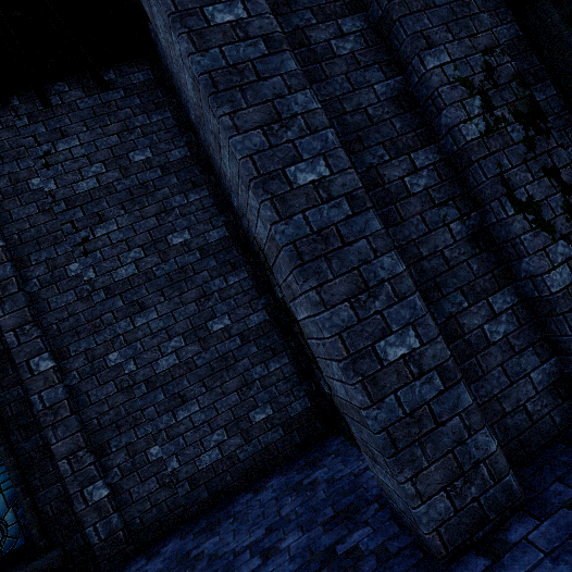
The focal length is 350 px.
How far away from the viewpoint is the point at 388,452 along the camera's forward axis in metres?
2.44

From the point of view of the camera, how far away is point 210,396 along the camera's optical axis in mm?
5448

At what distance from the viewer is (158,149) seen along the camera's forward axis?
5.93m

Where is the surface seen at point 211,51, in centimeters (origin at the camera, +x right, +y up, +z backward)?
(-58, 185, -272)

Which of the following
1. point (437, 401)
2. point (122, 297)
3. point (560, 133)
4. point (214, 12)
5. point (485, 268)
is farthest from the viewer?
point (122, 297)

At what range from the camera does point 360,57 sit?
10.7 ft

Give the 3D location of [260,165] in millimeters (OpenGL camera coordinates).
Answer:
(-189, 915, -2631)

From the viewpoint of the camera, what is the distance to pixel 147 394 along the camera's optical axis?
5.33 m

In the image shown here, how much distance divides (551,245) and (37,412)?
6476mm

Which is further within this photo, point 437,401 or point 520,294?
point 520,294

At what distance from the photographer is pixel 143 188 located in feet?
19.0

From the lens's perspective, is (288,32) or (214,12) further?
(288,32)

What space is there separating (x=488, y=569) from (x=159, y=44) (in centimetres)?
720

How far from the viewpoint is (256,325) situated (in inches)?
225

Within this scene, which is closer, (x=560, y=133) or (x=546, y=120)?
(x=546, y=120)

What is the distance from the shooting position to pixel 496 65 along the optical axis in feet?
10.2

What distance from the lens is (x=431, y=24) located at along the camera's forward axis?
3087mm

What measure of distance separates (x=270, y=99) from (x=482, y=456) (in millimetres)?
3155

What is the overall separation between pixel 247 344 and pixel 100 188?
344cm

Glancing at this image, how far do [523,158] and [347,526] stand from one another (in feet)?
12.3

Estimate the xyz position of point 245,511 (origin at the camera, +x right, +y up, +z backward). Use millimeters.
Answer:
(-510, -2876, -4550)

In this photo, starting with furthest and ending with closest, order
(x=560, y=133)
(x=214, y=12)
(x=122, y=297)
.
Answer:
1. (x=122, y=297)
2. (x=560, y=133)
3. (x=214, y=12)

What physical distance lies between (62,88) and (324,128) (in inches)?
214
